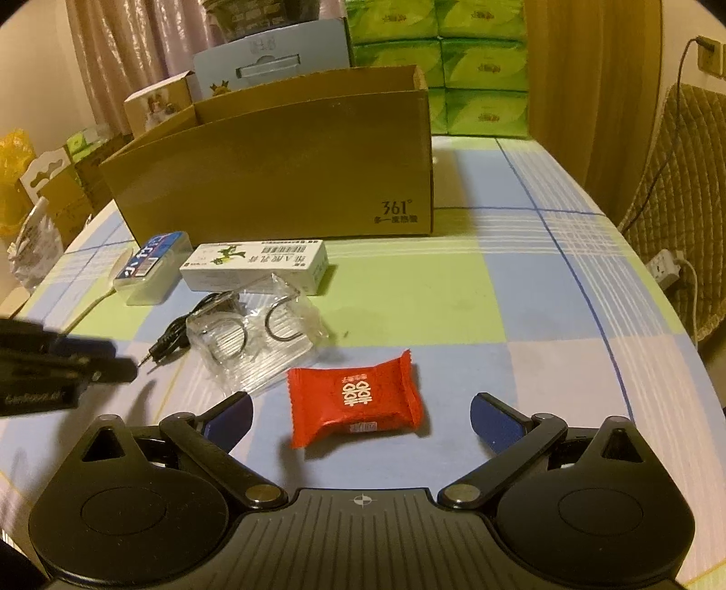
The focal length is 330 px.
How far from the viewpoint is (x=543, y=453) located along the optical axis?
0.070 metres

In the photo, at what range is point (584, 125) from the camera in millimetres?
591

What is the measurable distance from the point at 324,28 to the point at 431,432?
0.548 metres

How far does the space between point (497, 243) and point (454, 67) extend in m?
0.323

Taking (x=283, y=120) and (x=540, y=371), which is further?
(x=283, y=120)

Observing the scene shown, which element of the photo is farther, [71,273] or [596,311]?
[71,273]

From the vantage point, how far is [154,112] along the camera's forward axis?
0.462 meters

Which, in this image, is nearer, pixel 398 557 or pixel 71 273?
pixel 398 557

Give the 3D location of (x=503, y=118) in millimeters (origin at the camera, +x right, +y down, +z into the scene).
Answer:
(220, -304, 433)

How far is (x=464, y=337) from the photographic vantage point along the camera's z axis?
211mm

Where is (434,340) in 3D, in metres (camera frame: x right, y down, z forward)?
(0.046, 0.017, 0.212)

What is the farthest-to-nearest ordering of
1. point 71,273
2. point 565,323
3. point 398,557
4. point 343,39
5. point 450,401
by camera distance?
point 343,39, point 71,273, point 565,323, point 450,401, point 398,557

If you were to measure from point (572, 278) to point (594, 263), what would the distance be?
0.038 m

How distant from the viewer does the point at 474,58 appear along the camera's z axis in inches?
14.72

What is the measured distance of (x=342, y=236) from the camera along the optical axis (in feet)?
1.000

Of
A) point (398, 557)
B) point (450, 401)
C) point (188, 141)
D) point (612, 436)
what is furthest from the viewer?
point (188, 141)

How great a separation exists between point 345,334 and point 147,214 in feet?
0.862

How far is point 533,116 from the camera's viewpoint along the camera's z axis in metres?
0.605

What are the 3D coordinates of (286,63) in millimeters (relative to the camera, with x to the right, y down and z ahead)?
(-122, -402, 427)

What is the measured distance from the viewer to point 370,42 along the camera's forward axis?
386 millimetres

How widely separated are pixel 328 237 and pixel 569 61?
0.710 metres

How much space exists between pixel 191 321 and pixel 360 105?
19.1 centimetres

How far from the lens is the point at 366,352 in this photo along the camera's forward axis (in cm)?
21.2
